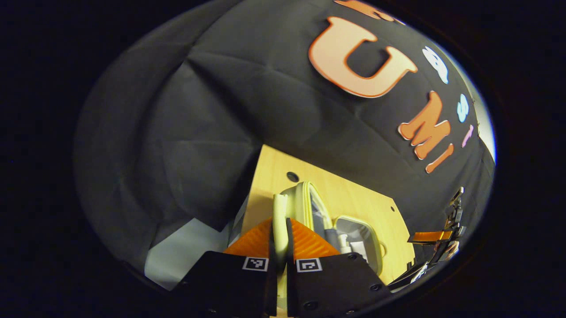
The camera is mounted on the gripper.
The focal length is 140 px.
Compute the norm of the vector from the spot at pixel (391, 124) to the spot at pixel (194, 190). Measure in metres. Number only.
1.007
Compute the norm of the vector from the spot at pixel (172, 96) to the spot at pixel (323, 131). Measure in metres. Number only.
0.589
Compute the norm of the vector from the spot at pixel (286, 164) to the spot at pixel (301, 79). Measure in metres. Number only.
0.369
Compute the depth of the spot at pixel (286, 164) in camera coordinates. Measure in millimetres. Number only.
577
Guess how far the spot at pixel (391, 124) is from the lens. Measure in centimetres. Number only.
41.0
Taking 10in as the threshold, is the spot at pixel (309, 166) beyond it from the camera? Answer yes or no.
yes
